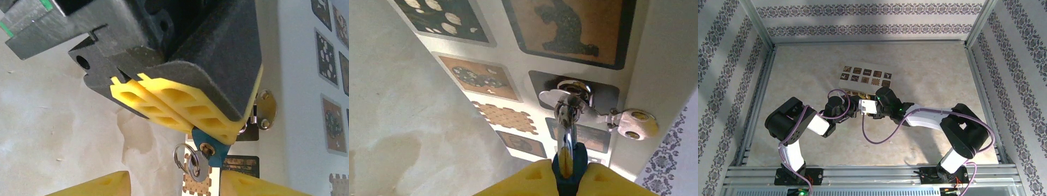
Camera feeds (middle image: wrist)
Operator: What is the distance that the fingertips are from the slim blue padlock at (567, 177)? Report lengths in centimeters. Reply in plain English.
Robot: From the end effector fingertips to the slim blue padlock at (567, 177) it is 1.4 centimeters.
